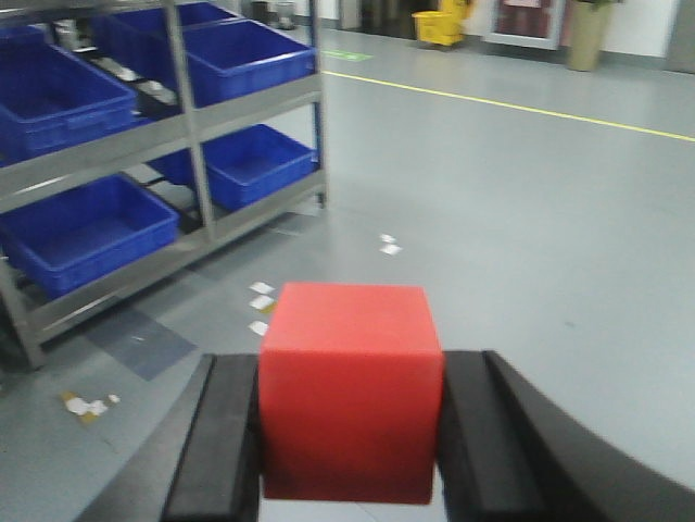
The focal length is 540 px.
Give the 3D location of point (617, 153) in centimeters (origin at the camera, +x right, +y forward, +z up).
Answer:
(131.7, 267.7, 44.4)

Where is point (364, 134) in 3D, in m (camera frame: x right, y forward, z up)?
(0.088, 3.041, 0.620)

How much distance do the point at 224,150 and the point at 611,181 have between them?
1682 millimetres

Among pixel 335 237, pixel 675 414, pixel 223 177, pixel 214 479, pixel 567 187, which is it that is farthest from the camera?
pixel 567 187

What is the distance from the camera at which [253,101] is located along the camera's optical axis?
1776 mm

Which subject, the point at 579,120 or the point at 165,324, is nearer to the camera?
the point at 165,324

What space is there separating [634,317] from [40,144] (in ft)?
5.544

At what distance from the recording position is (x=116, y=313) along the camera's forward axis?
1.751 meters

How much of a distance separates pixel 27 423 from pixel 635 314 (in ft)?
5.599

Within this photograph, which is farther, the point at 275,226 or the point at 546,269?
the point at 275,226

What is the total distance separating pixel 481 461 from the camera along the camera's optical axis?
8.5cm

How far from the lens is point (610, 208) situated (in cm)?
220.5

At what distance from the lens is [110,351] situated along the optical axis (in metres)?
1.593

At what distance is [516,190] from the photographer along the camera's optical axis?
7.807 ft

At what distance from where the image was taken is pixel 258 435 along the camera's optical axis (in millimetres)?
103

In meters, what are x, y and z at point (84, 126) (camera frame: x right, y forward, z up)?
(-0.671, 1.381, 0.299)

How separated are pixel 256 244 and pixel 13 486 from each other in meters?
1.096

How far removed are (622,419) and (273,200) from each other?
1.326m

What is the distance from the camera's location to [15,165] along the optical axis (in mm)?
1282

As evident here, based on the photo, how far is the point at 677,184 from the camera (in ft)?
7.783

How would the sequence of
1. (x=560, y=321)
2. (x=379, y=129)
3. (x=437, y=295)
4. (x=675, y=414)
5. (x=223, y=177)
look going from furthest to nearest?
1. (x=379, y=129)
2. (x=223, y=177)
3. (x=437, y=295)
4. (x=560, y=321)
5. (x=675, y=414)

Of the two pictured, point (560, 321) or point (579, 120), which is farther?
point (579, 120)

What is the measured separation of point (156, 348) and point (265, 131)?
1.002m
